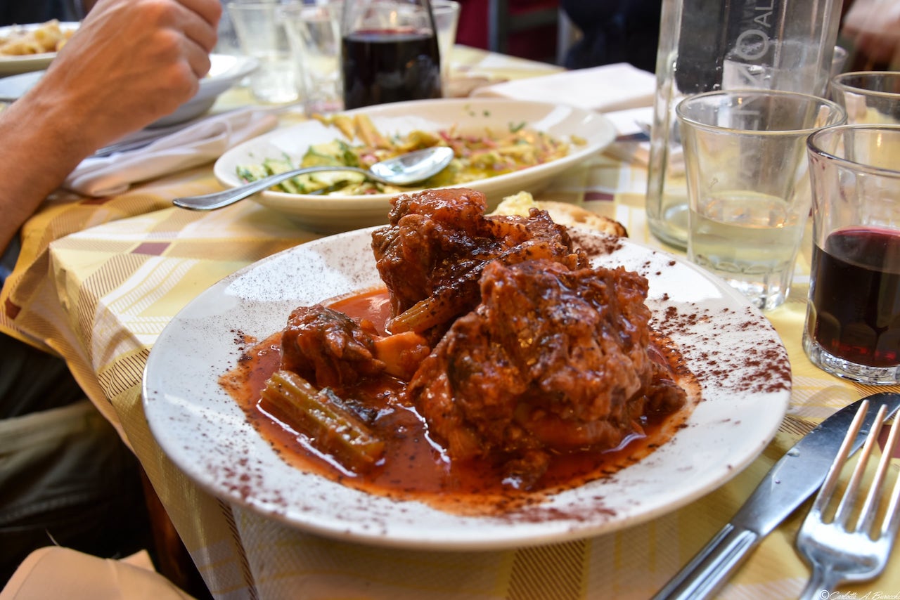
the white bowl near (406, 122) size along longest axis - 26 cm
length of the serving spoon near (375, 173) - 17 cm
the water glass near (749, 183) length estimate - 10 cm
